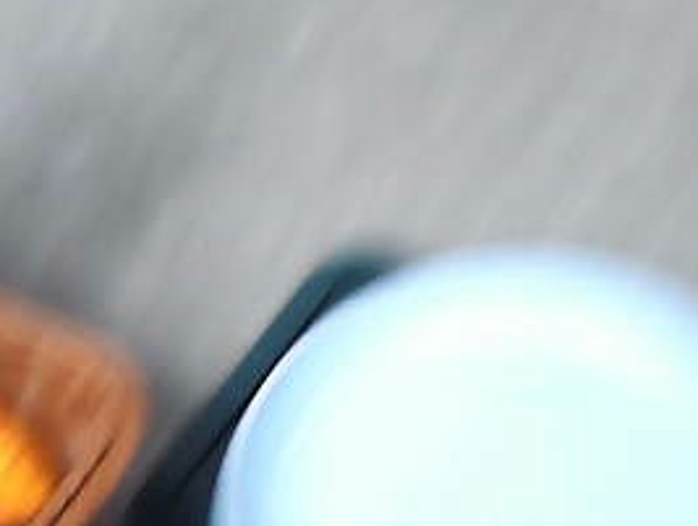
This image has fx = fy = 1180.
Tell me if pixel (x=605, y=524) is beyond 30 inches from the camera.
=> No.
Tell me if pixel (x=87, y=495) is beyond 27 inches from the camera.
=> No.
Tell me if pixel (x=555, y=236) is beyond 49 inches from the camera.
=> No.
